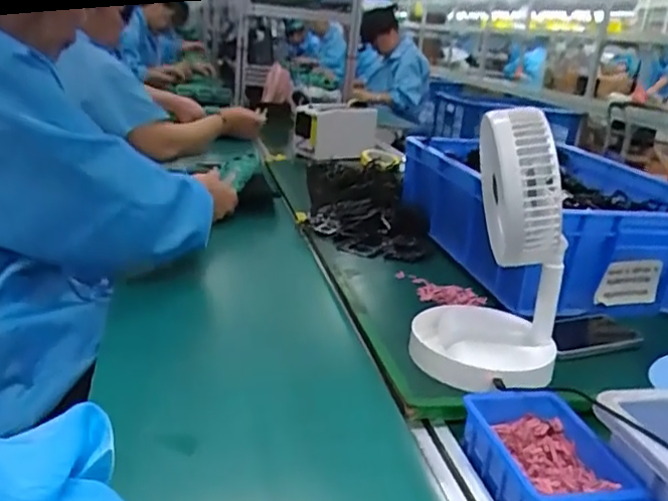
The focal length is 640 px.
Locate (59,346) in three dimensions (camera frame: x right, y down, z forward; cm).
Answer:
(-35.4, 12.4, 82.6)

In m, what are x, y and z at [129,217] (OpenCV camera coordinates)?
(-0.262, -0.042, 0.819)

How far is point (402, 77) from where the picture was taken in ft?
7.71

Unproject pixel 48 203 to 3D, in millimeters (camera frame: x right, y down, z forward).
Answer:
(-333, -55, 746)

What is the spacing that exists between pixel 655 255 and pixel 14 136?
2.494ft

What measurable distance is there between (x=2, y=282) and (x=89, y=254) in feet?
0.35

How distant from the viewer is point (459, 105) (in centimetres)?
264.0

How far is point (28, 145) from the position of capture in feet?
2.23

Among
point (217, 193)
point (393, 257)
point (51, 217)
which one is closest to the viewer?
point (51, 217)

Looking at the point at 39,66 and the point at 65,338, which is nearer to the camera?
the point at 39,66

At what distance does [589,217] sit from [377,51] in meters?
1.37

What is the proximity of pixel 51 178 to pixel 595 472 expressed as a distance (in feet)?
2.05

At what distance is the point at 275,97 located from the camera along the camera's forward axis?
6.145ft

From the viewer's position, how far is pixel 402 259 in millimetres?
1008

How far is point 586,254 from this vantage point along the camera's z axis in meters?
0.78

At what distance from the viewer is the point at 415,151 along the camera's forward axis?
42.98 inches

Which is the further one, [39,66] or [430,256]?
[430,256]

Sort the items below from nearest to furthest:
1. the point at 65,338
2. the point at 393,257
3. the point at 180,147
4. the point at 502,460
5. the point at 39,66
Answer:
the point at 502,460
the point at 39,66
the point at 65,338
the point at 393,257
the point at 180,147

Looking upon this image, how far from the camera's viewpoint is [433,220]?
105.9 centimetres

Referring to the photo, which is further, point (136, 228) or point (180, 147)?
point (180, 147)

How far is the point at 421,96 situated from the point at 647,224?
1.94m

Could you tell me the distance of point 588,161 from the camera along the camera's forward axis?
1086 mm

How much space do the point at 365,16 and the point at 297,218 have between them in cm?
78.9
